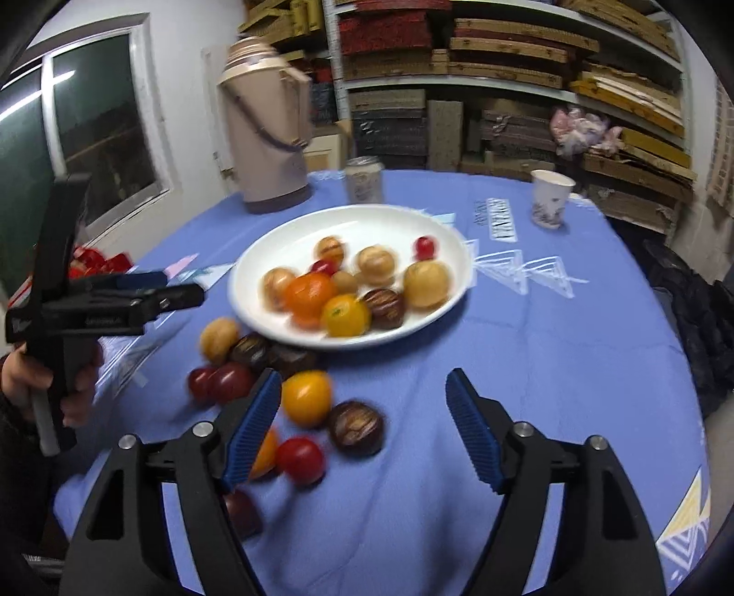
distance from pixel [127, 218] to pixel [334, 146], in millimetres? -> 1113 millimetres
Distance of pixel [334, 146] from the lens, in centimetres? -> 128.1 centimetres
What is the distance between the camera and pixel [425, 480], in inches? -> 5.8 inches
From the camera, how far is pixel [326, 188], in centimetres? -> 58.6 centimetres
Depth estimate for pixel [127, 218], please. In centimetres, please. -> 96.3 centimetres
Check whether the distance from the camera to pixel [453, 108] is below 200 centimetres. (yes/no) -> Yes
